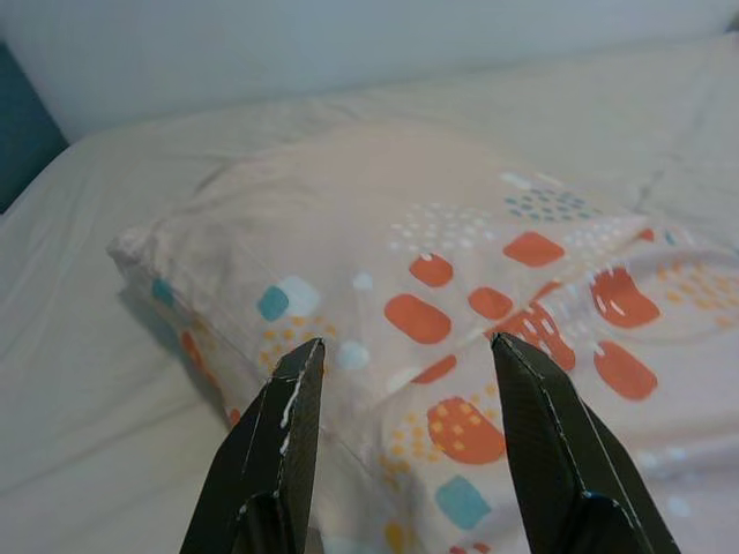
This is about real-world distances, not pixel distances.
- Kindly provide the distance between the spot at x=206, y=291 and the spot at x=237, y=332. Reply in plain English.
- The vector from the spot at x=206, y=291 to the spot at x=237, y=332 has a length of 50 millimetres.
- Kindly provide the distance between the spot at x=92, y=371 and the spot at x=448, y=35. Reply in plain English.
- The vector from the spot at x=92, y=371 to the spot at x=448, y=35 has a length of 764 millimetres.
- Kindly provide the distance between the spot at x=311, y=450 and the spot at x=713, y=479. Reply in plain English.
- The vector from the spot at x=311, y=450 to the spot at x=713, y=479 has a length of 173 millimetres.
- The spot at x=92, y=371 nearer to the lens than the spot at x=713, y=479? Write 1 for yes and 0 for no.
- 0
- Camera distance of the spot at x=311, y=450? Reply in plain English.
- Measured from the camera, the spot at x=311, y=450 is 94 millimetres away.
- Let me know the depth of the spot at x=237, y=332. Reply in plain English.
- From the viewpoint of this photo, the spot at x=237, y=332 is 305 millimetres away.
